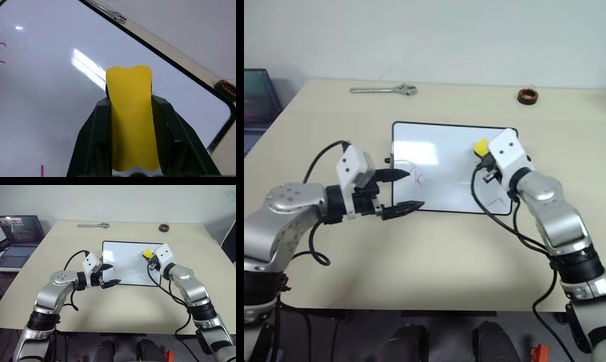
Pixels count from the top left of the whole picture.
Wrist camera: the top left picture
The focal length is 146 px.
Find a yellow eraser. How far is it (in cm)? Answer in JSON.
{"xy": [130, 117], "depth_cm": 8.8}
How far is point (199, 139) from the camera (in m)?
0.064
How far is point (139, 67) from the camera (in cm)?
10.2
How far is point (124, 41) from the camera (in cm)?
14.1
